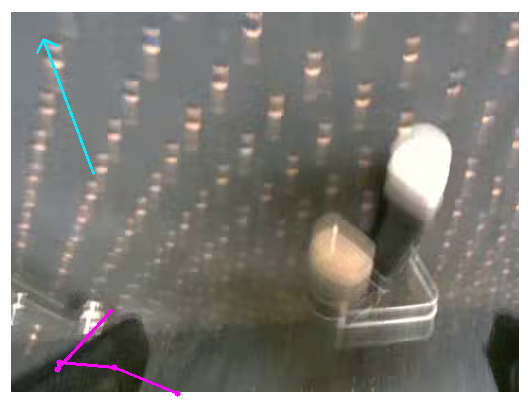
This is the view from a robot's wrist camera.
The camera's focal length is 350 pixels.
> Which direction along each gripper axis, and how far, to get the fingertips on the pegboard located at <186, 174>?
4.5 cm left, 3.1 cm up, 4.1 cm forward
